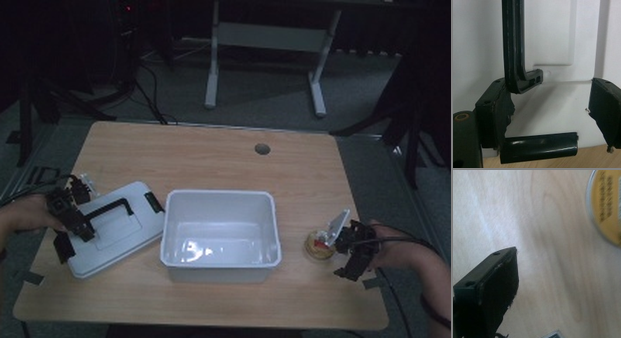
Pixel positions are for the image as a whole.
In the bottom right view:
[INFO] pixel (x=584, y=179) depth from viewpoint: 13.1cm.
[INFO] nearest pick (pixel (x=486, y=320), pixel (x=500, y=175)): Pixel (x=486, y=320).
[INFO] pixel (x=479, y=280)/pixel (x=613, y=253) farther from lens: Pixel (x=613, y=253).
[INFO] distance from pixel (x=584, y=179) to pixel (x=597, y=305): 10.0cm.
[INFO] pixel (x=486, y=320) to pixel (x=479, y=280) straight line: 1.4cm.
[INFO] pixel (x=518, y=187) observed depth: 13.7cm.
